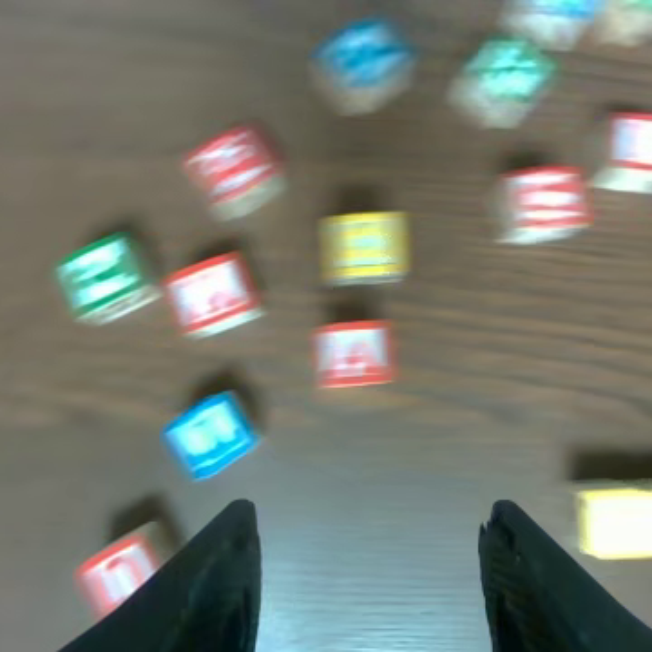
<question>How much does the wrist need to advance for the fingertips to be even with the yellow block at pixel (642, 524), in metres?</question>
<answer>0.139 metres</answer>
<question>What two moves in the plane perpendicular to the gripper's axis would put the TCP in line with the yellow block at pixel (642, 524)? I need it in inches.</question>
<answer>5.2 inches right and 5.4 inches down</answer>
